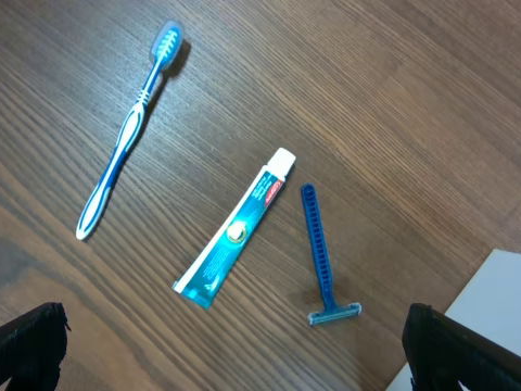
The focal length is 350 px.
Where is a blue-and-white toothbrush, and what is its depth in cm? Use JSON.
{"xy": [167, 41], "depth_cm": 27.2}
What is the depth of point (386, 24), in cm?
30.1
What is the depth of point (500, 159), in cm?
30.6
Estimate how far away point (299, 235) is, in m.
0.30
